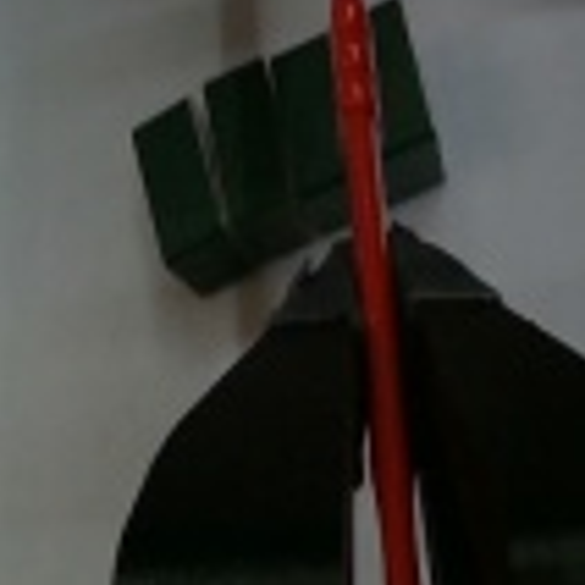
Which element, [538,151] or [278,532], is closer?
[278,532]

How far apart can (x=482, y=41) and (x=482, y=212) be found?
43 millimetres

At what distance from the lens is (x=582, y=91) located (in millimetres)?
268

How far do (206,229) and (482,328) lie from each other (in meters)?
0.146

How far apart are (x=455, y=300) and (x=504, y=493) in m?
0.039

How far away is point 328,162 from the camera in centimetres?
23.6

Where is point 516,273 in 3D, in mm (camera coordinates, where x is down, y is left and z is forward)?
(-5, -69, 265)

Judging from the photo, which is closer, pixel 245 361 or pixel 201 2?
pixel 245 361

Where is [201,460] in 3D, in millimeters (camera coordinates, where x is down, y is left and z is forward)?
(12, 9, 86)

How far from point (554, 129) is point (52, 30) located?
179 millimetres

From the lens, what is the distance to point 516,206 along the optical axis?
10.54 inches

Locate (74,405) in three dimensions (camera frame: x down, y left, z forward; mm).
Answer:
(28, 72, 293)

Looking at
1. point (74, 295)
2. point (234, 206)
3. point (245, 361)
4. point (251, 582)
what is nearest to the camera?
point (251, 582)

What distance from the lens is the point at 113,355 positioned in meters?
0.292

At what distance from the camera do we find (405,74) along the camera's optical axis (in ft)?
0.775

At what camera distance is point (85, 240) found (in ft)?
0.984

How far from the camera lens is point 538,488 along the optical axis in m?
0.078

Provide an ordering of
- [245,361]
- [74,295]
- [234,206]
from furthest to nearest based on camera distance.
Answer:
[74,295] → [234,206] → [245,361]

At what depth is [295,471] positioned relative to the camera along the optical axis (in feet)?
0.276

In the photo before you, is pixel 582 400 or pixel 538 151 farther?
pixel 538 151

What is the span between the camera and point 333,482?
8.3 centimetres

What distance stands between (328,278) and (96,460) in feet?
0.591
